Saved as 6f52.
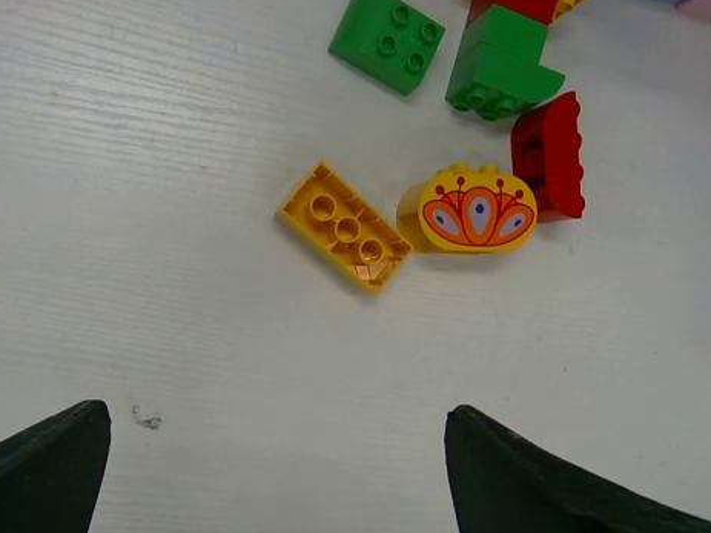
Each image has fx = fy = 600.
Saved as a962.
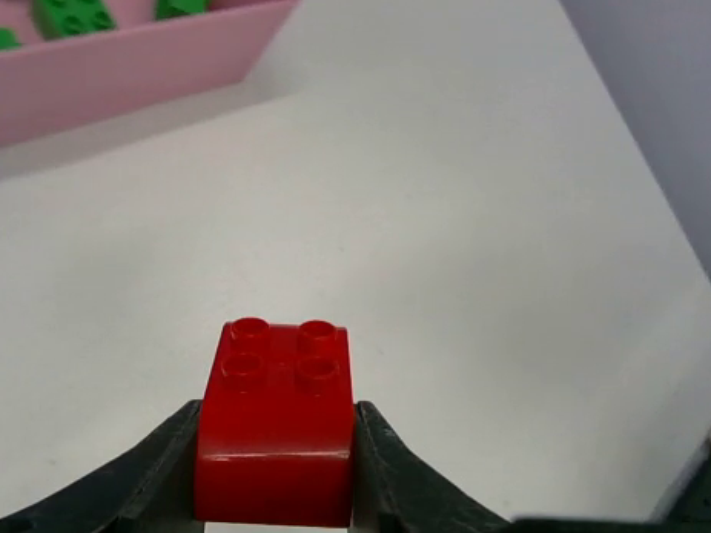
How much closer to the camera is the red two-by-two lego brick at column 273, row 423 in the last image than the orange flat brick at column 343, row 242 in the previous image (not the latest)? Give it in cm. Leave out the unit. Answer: 16.6
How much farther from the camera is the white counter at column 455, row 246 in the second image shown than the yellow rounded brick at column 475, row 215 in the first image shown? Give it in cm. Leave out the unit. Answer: 13.1
